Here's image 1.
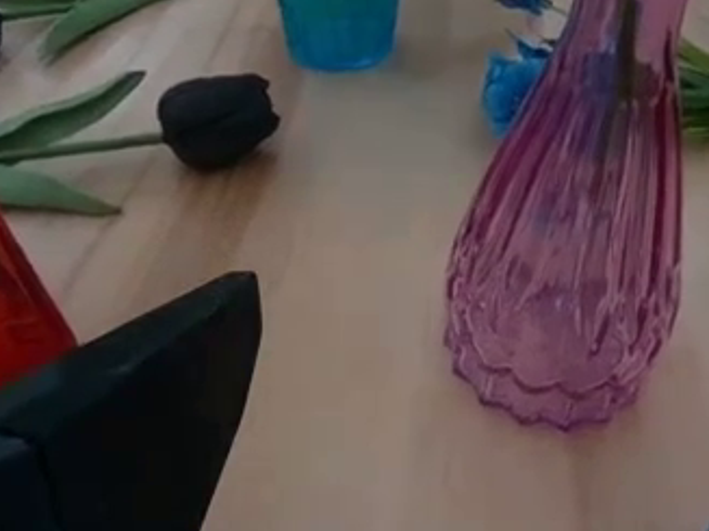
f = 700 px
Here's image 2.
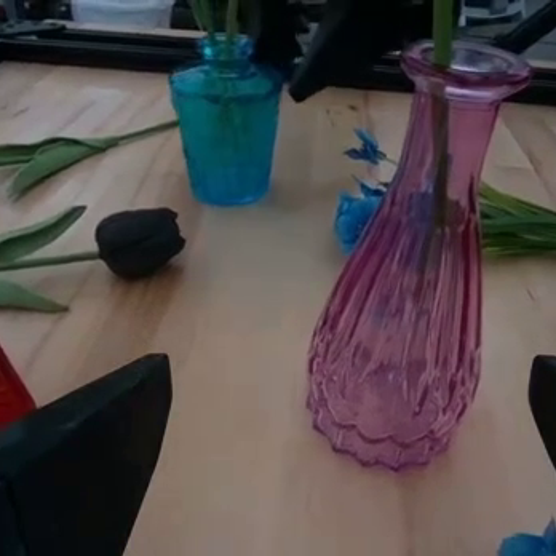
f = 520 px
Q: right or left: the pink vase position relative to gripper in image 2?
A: right
